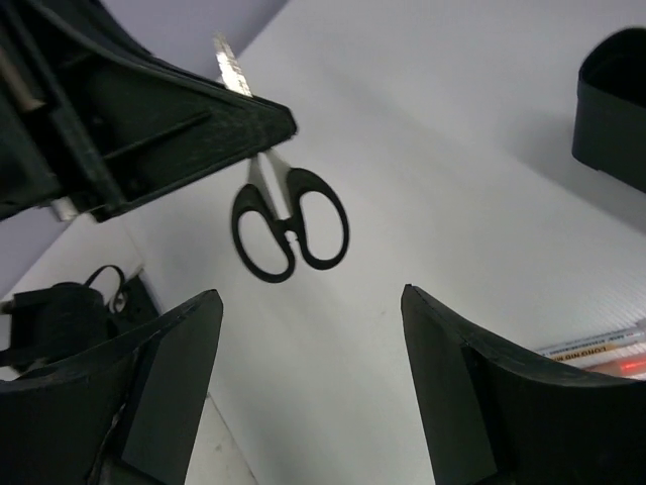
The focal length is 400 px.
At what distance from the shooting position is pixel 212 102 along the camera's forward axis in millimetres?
169

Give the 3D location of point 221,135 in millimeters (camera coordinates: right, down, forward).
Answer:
(-45, -48, 174)

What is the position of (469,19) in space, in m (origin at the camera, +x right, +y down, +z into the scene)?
(0.158, -0.246, 0.431)

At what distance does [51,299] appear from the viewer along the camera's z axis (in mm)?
355

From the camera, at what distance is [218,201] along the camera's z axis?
50.0 cm

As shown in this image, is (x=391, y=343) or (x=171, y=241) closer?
(x=391, y=343)

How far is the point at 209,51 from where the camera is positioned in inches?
22.76

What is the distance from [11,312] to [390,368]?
1.079ft

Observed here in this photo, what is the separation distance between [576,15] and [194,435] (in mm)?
472

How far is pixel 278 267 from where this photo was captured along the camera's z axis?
42.7cm

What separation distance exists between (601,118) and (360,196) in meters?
0.212

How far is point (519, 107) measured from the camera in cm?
37.1

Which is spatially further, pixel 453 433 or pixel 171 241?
pixel 171 241

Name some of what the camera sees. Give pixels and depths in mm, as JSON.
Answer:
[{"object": "scissors", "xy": [288, 227], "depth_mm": 202}, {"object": "pens", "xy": [596, 354], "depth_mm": 280}, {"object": "tray", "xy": [616, 100], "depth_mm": 240}]

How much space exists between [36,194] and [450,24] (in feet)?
1.444

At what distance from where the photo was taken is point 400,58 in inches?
17.86

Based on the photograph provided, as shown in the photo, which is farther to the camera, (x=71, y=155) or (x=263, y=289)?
(x=263, y=289)

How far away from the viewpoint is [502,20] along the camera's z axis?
1.355ft
